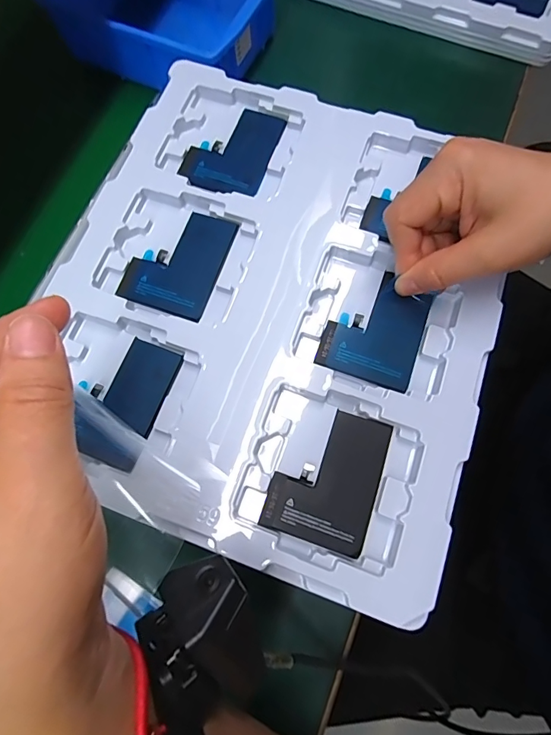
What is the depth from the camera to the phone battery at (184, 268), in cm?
29.5
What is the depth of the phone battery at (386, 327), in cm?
27.8
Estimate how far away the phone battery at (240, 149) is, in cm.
32.2
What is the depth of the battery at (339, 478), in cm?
25.2
